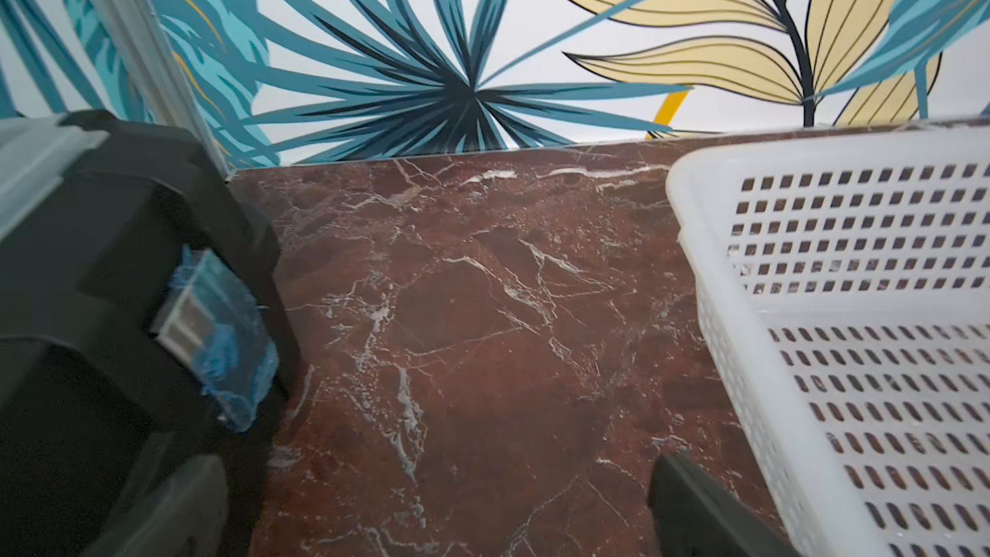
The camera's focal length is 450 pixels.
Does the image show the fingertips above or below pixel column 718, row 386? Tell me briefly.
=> The fingertips appear below pixel column 718, row 386 in the image.
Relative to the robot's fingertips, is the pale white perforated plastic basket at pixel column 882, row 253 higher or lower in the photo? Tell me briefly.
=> In the photo, the pale white perforated plastic basket at pixel column 882, row 253 appears higher than the robot's fingertips.
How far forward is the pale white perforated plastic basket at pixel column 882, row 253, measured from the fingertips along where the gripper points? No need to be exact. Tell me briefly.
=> 170 mm ahead.
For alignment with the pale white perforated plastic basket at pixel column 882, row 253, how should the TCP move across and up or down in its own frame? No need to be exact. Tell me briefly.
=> Shift 270 mm right and 51 mm down.
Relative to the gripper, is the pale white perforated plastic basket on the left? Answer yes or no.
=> no
